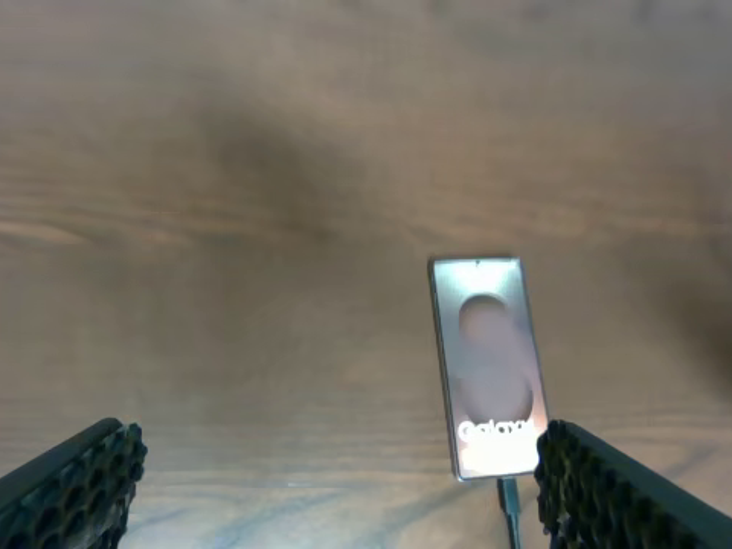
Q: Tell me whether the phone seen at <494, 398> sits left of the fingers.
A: No
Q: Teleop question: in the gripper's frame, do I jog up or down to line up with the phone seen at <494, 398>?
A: down
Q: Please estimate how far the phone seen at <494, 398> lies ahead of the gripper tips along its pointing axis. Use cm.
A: 22.0
